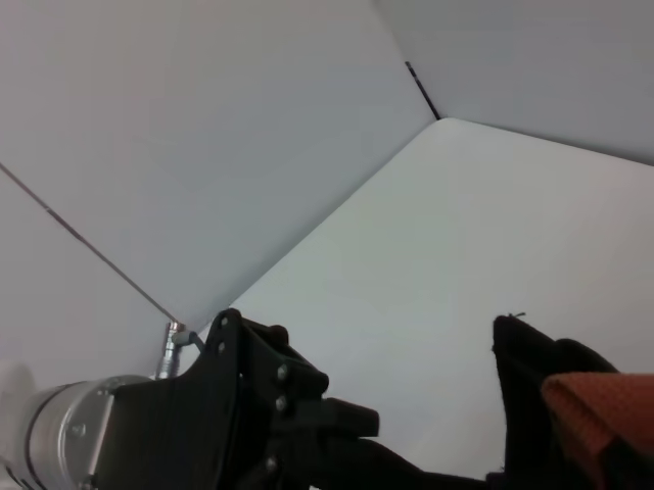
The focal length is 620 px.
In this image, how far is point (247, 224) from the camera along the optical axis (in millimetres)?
746

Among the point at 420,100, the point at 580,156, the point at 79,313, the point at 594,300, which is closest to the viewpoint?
the point at 594,300

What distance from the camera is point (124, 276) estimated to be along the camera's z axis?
703 mm

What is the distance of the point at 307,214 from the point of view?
77.6cm

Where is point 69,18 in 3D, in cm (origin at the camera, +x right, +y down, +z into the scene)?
(-25.0, -21.6, 59.1)

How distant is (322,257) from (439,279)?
171 millimetres

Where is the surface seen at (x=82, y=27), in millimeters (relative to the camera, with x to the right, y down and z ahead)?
(-241, -210, 598)

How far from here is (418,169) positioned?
0.711 meters

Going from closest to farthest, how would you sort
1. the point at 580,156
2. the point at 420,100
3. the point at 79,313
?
the point at 580,156 < the point at 79,313 < the point at 420,100

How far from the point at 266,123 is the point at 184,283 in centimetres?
21.3

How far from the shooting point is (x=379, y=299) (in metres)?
0.588

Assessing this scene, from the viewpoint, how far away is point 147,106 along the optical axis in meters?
0.651

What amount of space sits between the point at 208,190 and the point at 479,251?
322mm

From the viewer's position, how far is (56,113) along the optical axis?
615 mm

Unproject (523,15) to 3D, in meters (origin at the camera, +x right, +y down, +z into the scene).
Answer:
(0.162, -0.198, 0.535)

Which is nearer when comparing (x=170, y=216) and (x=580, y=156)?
(x=580, y=156)

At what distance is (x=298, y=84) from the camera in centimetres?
71.8

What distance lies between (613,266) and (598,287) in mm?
21

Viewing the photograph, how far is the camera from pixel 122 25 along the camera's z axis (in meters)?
0.613

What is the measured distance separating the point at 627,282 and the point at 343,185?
0.403 metres

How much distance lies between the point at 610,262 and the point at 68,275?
1.758 ft

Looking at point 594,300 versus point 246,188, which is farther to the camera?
point 246,188

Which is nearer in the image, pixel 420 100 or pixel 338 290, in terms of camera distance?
pixel 338 290
